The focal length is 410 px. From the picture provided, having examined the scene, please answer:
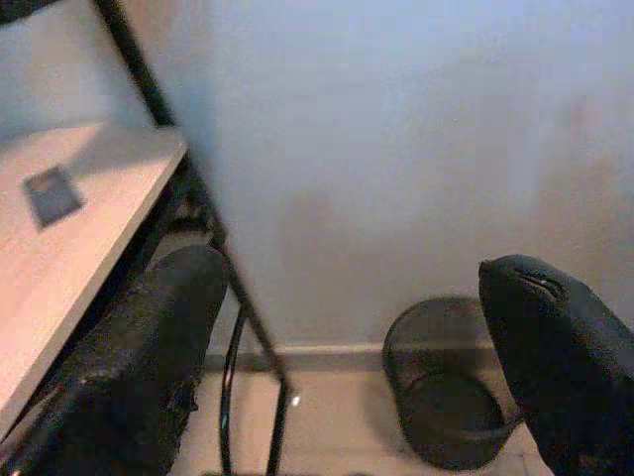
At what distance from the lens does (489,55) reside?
467mm

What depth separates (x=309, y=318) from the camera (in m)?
0.862

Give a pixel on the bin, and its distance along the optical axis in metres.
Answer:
[446, 382], 0.875 metres

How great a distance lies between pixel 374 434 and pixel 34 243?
2.408 feet

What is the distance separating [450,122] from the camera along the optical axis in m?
0.532

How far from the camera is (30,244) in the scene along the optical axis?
1.251 feet

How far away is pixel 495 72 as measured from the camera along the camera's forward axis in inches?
18.93

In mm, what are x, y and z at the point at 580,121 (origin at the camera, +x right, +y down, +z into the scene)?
(331, -149, 514)

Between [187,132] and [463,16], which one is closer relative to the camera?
[463,16]

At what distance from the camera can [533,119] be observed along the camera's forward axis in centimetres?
51.8

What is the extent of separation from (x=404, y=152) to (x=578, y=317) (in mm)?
525

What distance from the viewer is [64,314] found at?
314mm

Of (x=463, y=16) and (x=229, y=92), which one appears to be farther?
(x=229, y=92)

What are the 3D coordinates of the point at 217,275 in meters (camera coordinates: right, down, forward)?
(-0.024, 0.009, 0.094)

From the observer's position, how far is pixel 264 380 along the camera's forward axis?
0.937 m

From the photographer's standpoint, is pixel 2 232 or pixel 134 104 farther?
pixel 134 104

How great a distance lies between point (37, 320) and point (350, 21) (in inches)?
16.71

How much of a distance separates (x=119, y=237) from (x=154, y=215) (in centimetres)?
9.6
